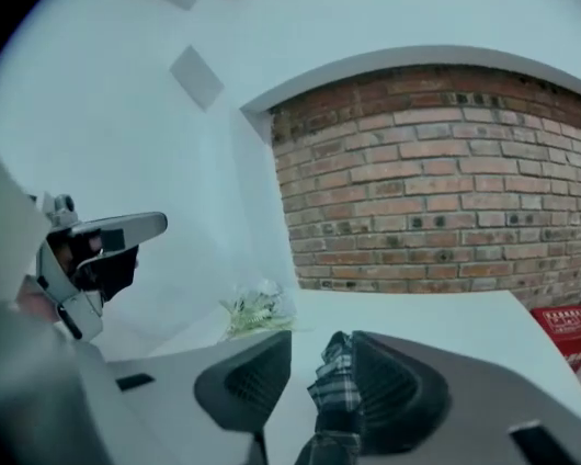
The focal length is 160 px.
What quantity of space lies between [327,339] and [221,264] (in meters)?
0.509

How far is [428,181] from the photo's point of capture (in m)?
0.421

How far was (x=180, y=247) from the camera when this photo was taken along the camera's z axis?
1.698 ft

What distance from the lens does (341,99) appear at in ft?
1.688

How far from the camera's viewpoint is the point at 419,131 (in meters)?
0.405

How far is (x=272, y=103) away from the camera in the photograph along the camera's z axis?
1.905 feet

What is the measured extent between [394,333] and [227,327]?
37.3cm

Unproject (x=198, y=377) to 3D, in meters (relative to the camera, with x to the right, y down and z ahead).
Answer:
(-0.039, 0.056, 0.049)

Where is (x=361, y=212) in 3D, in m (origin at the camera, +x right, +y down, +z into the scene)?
(0.250, -0.077, 0.556)

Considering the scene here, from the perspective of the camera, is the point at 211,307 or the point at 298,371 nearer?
the point at 298,371

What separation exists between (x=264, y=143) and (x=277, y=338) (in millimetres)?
752

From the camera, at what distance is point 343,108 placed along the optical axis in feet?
1.702

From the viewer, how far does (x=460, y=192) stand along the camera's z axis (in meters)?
0.365

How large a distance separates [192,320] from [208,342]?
0.788 ft

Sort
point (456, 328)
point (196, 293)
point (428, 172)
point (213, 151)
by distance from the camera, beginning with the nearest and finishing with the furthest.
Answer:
point (456, 328), point (428, 172), point (196, 293), point (213, 151)

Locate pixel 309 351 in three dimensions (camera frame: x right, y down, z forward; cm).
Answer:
(2.8, 20.8, 24.6)

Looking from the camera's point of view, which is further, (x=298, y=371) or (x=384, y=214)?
(x=384, y=214)

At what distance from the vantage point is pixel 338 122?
0.540 m

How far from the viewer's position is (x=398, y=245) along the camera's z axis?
1.647 ft

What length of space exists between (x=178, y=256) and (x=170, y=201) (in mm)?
181

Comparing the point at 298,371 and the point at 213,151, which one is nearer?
the point at 298,371

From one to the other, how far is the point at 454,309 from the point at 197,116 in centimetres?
103.9

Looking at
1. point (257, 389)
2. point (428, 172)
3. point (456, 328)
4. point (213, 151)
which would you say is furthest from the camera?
point (213, 151)
